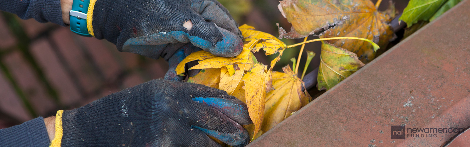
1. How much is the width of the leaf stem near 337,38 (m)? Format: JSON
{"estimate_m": 0.002}
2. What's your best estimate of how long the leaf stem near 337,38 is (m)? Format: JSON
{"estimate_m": 0.096}
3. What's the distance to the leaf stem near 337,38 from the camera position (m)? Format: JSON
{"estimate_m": 0.344}
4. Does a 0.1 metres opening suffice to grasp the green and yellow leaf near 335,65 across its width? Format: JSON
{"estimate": true}
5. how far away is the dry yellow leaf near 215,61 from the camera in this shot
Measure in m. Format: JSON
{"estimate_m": 0.305}
